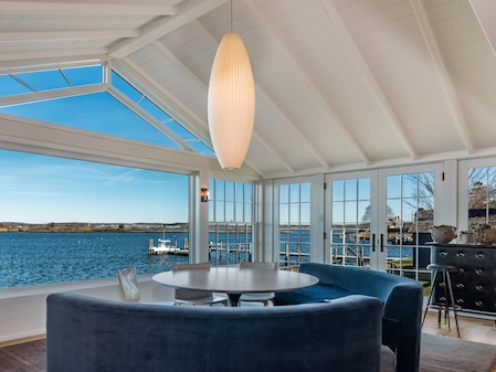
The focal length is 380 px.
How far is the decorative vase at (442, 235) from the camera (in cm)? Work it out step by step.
Edges: (431, 234), (456, 234)
Actual size ≈ 31.8 cm
Size in the image = 456 - 431 = 25 px
Depth = focal length · actual size / size in the image = 380 · 31.8 / 25 = 483.4 cm
